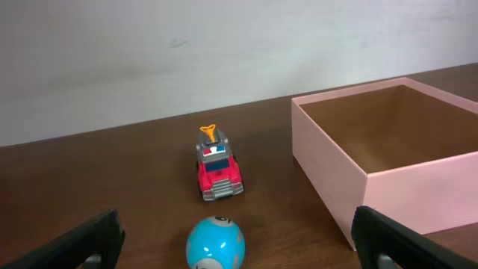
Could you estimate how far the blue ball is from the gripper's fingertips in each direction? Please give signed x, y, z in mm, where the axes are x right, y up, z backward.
-21, -67, -131

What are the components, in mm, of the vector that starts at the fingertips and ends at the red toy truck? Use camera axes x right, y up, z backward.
-28, -16, -240

